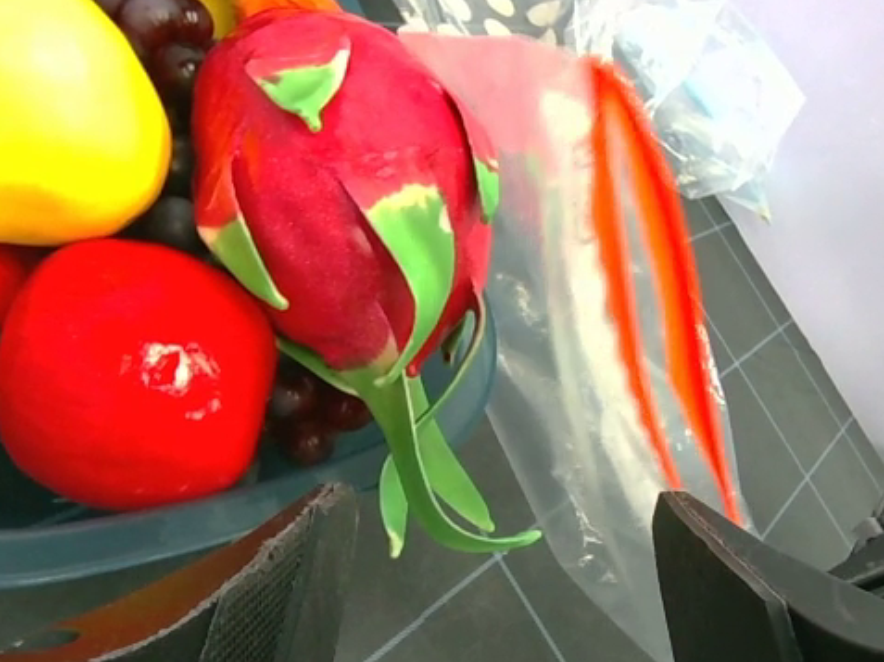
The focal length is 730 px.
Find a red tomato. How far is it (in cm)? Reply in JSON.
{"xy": [138, 368], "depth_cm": 18.6}
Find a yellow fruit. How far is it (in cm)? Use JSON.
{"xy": [26, 99], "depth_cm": 16.9}
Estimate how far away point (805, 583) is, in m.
0.095
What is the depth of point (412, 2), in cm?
49.4
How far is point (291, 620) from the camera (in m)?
0.110
